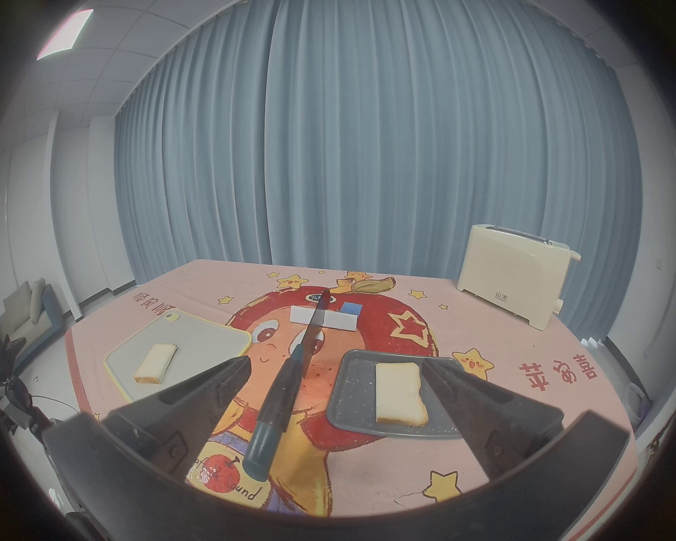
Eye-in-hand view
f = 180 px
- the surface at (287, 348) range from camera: 9.9 in.
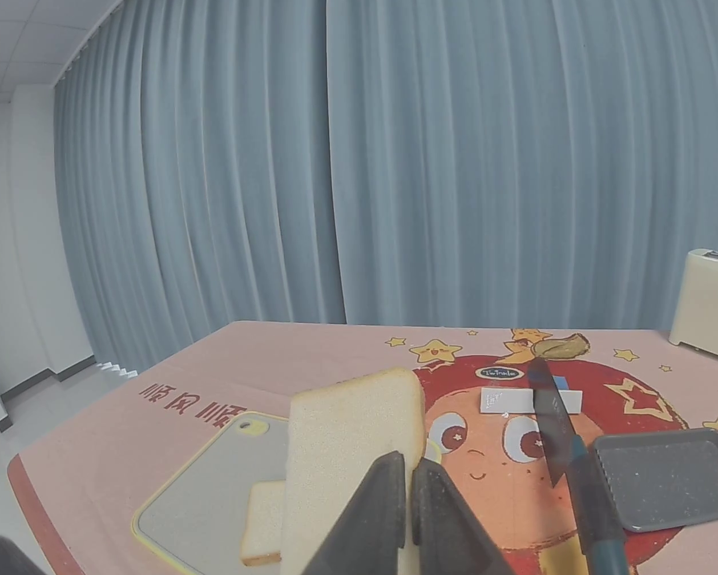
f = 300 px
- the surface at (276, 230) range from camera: 47.2 in.
